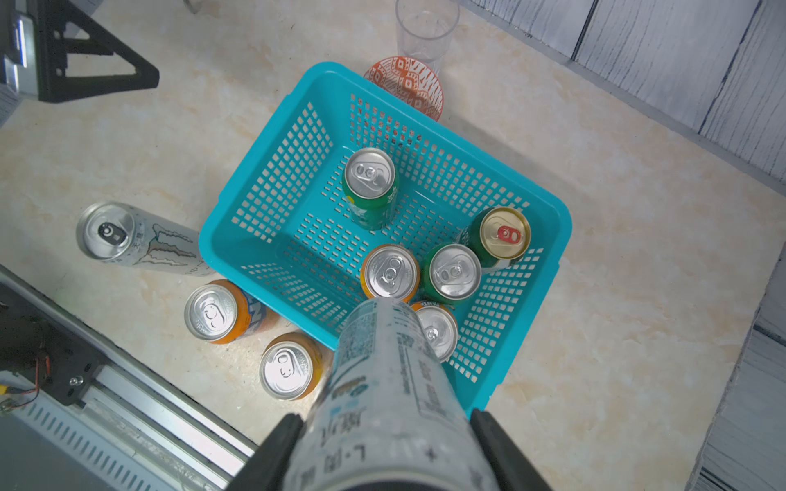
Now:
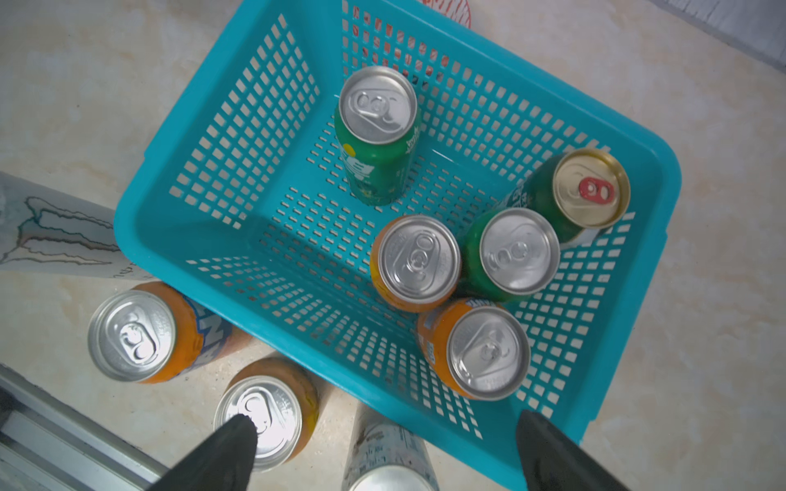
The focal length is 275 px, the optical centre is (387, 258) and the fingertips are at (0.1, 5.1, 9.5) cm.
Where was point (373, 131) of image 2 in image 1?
[366, 190]
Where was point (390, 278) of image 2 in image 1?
[372, 285]
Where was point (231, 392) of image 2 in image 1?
[269, 351]
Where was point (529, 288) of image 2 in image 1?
[460, 296]
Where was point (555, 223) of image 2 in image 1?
[480, 255]
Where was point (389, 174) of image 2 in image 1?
[378, 213]
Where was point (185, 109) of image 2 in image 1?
[246, 168]
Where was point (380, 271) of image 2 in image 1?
[366, 280]
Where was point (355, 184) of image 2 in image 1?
[355, 216]
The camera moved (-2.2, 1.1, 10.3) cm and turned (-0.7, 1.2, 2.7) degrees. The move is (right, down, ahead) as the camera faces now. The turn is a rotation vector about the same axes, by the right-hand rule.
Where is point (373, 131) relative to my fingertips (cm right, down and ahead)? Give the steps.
Same point in image 1: (366, 190)
Lens distortion: small
With the camera's turn undone = (366, 190) rotated by (0.7, -1.2, -2.7) degrees = (357, 187)
Parallax in y = 187 − 131 = 56 px
Pixels from centre = 187 − 258 = -71 px
Depth = (focal length × move down − pixels from centre × move ahead) ÷ parallax = (275 × 1.1 − (-71) × 10.3) ÷ 56 = (302.5 − (-731.3)) ÷ 56 = 1033.8 ÷ 56 = 18.5 cm
Right of the camera ≈ -1.0 cm
Down from the camera ≈ -8.0 cm
From the fingertips = (right, down, depth) − fingertips = (-1.0, -8.0, 18.5) − (0.1, 5.1, 9.5) = (-1.1, -13.1, 9.0) cm
If I closed now, would that point be between the fingertips? no
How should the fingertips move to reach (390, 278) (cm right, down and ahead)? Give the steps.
Same point in image 1: (372, 285)
Lens distortion: small, but non-square pixels can throw off triangulation
Estimated depth ≈ 17.8 cm
Right of the camera = (x − centre x) × depth ÷ focal length = (390 − 387) × 17.8 ÷ 275 = 0.2 cm
Down from the camera = (y − centre y) × depth ÷ focal length = (278 − 258) × 17.8 ÷ 275 = 1.3 cm
From the fingertips = (right, down, depth) − fingertips = (0.2, 1.3, 17.8) − (0.1, 5.1, 9.5) = (0.1, -3.8, 8.3) cm
If I closed now, would that point be between the fingertips? no
